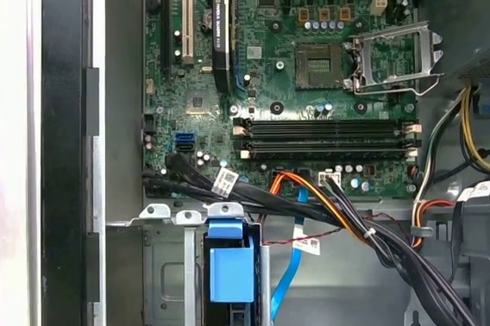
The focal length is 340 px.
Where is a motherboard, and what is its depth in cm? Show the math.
Location: (250, 95)
Opposite edges: (145, 99), (415, 99)
Span in pixels = 415 - 145 = 270 px
Real span ~ 24.2 cm
Depth = focal length * real span / span in pixels = 340 * 24.2 / 270 = 30.5 cm
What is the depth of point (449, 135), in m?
0.311
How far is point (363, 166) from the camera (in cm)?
29.7
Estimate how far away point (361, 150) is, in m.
0.274
